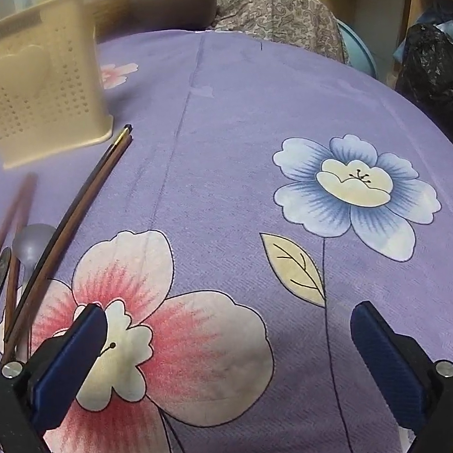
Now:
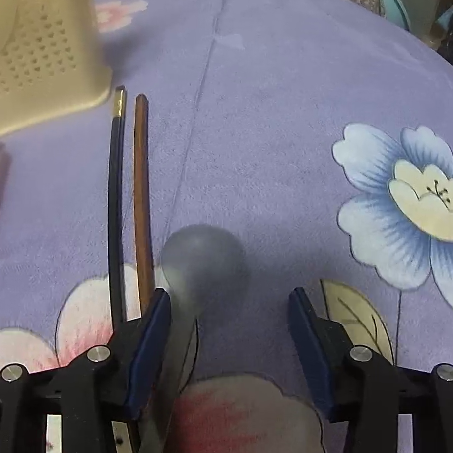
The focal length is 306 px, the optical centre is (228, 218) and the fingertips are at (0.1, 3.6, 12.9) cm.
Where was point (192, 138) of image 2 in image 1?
[172, 158]
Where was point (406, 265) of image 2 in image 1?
[328, 222]
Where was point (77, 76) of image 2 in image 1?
[89, 118]
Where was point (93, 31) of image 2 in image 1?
[99, 85]
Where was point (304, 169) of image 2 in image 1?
[252, 171]
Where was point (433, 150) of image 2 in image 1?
[358, 150]
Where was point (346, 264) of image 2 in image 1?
[279, 223]
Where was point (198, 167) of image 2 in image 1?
[177, 174]
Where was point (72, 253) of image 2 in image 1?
[87, 228]
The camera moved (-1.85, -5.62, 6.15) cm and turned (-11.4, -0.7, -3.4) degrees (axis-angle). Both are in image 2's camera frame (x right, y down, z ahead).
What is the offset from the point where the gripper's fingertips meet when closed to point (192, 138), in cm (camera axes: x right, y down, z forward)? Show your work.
Same point in image 1: (172, 158)
Lens distortion: small
With the camera's turn undone = (172, 158) rotated by (11.4, 0.7, 3.4) degrees = (178, 88)
Shift in y = 88 − 138 = -50 px
Pixels from centre = 88 − 218 = -130 px
Depth = (focal length × move down − pixels from centre × move ahead) / shift = (306 × (-5.62) − (-130) × 6.15) / (-50) = (-1719.72 − (-799.5)) / (-50) = -920.22 / (-50) = 18.4 cm
Right of the camera ≈ -2.3 cm
Down from the camera ≈ -4.9 cm
From the fingertips = (right, down, depth) − fingertips = (-2.3, -4.9, 18.4) − (0.1, 3.6, 12.9) = (-2.4, -8.5, 5.5) cm
Between the fingers? no
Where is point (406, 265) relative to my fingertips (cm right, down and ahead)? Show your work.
Same point in image 1: (328, 222)
Lens distortion: large, but it has little effect on this depth
With the camera's turn undone = (328, 222) rotated by (11.4, 0.7, 3.4) degrees = (335, 167)
Shift in y = 167 − 265 = -98 px
Pixels from centre = 167 − 218 = -51 px
Depth = (focal length × move down − pixels from centre × move ahead) / shift = (306 × (-5.62) − (-51) × 6.15) / (-98) = (-1719.72 − (-313.65)) / (-98) = -1406.07 / (-98) = 14.3 cm
Right of the camera ≈ 9.5 cm
Down from the camera ≈ 2.5 cm
From the fingertips = (right, down, depth) − fingertips = (9.5, 2.5, 14.3) − (0.1, 3.6, 12.9) = (9.4, -1.1, 1.4) cm
Between the fingers? no
